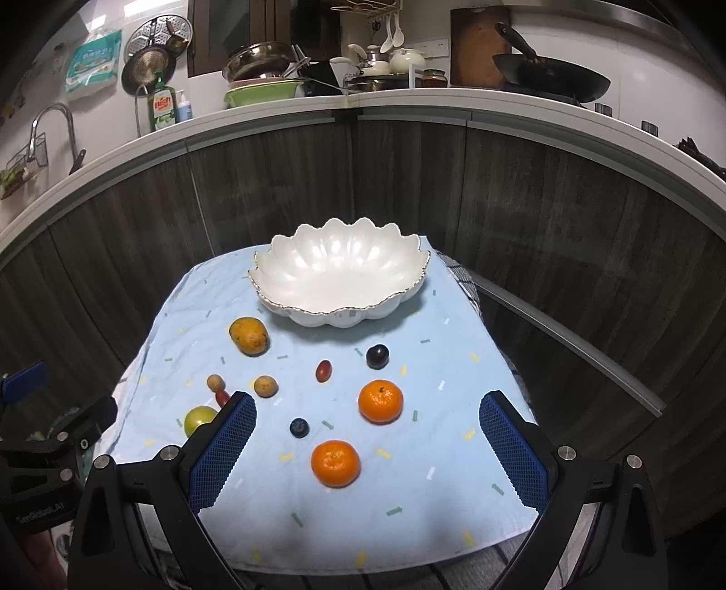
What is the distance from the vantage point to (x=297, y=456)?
24.9 centimetres

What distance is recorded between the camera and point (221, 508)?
19.5 cm

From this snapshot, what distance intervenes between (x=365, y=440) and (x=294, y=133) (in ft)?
2.256

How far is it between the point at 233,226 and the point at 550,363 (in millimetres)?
800

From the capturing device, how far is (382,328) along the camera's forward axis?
0.392 meters

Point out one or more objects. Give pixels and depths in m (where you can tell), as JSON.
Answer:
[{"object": "light blue cloth", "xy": [408, 509], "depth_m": 0.202}, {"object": "mango", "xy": [248, 334], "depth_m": 0.346}, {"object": "blueberry", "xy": [299, 427], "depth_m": 0.265}, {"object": "wok", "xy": [551, 78]}, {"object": "green apple", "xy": [198, 418]}, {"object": "dark plum", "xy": [377, 356], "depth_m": 0.328}]

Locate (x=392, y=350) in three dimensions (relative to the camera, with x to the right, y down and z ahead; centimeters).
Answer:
(3.4, 5.0, 35.9)

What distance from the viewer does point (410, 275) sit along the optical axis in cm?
43.8

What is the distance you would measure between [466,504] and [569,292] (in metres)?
0.397

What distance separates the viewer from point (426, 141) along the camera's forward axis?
1.651 feet

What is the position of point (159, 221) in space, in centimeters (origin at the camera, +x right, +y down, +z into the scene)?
(-47.5, -20.8, 48.4)

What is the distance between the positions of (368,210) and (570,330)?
2.016 feet

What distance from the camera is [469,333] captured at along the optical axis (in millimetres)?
368

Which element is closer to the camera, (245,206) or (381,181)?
(245,206)

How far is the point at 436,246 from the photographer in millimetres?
632

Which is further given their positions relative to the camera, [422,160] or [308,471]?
[422,160]

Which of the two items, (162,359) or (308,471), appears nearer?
(308,471)

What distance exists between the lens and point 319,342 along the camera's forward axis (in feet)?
1.232
